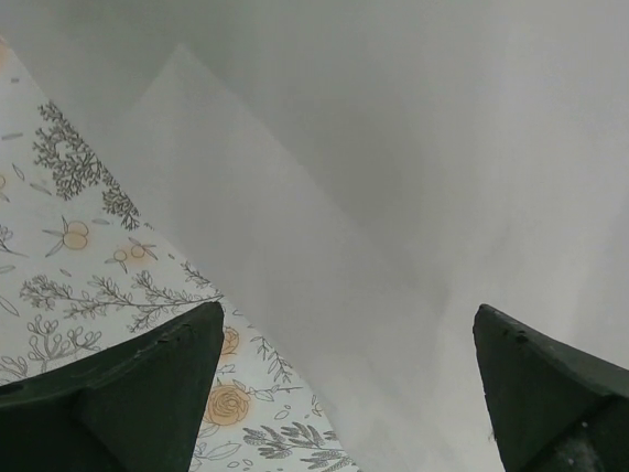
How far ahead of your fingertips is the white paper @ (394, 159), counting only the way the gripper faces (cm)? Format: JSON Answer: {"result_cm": 13.3}
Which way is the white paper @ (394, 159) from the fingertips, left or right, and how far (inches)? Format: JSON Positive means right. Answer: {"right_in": 1.1}
